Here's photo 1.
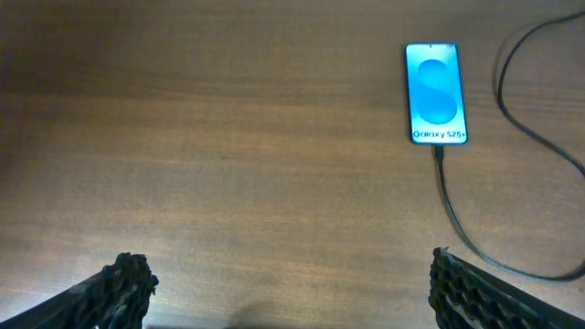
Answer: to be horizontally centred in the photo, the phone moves left.
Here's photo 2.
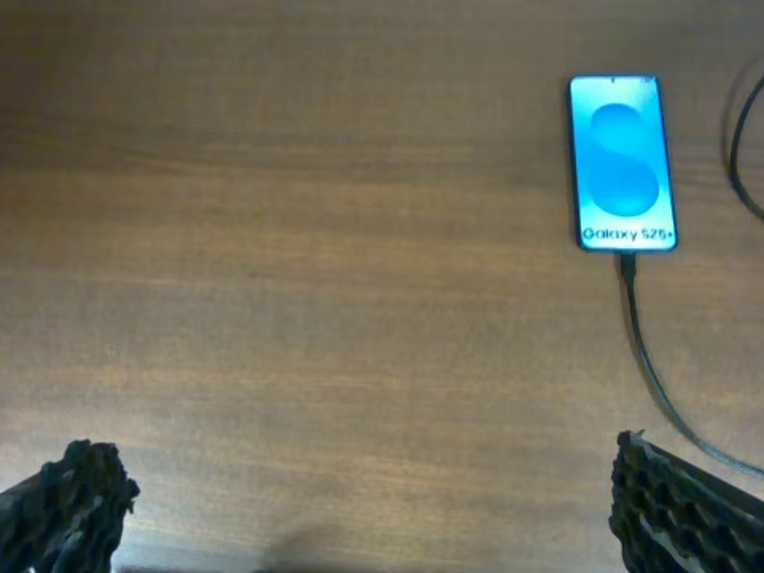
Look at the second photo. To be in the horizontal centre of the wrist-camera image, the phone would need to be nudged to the left.
